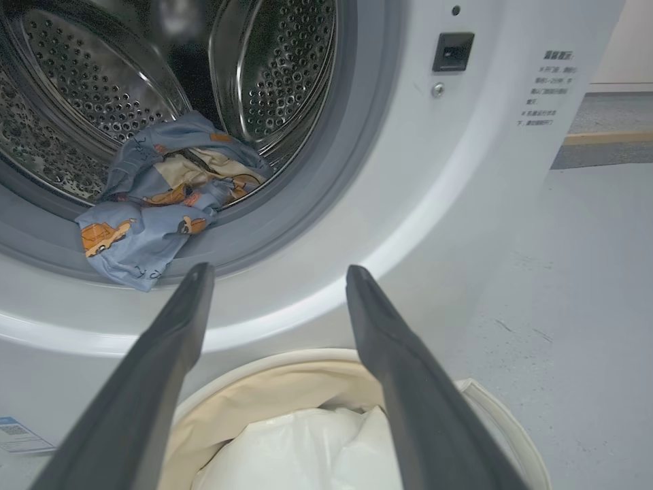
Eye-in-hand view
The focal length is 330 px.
Can you tell how far the washing machine near (x=435, y=177) is from the camera?
1) 51.4 cm
2) 26.4 cm
3) 195.2 cm
4) 100.2 cm
Answer: 2) 26.4 cm
Does point (x=430, y=290) lie farther from the camera than point (x=347, y=209)?
1) Yes
2) No
Answer: 1) Yes
Hey, which is nearer the camera, point (x=530, y=165) or point (x=115, y=348)?
1) point (x=115, y=348)
2) point (x=530, y=165)
Answer: 2) point (x=530, y=165)
Tell me how far it is between the washing machine near (x=435, y=177) and point (x=430, y=290).
1) 28.8 cm
2) 18.8 cm
3) 12.3 cm
Answer: 3) 12.3 cm
What's the camera depth reading for point (x=87, y=345)?
1) 305.4 cm
2) 29.7 cm
3) 64.6 cm
4) 140.4 cm
Answer: 2) 29.7 cm
What's the z-distance of point (x=126, y=215) from the camera?
1) 16.3 cm
2) 27.8 cm
Answer: 2) 27.8 cm
please estimate depth for point (x=262, y=247)
1) 56.9 cm
2) 28.1 cm
Answer: 2) 28.1 cm
Next, the distance between point (x=115, y=348) and point (x=347, y=209).
1) 56.9 cm
2) 38.5 cm
3) 84.3 cm
4) 26.0 cm
Answer: 4) 26.0 cm
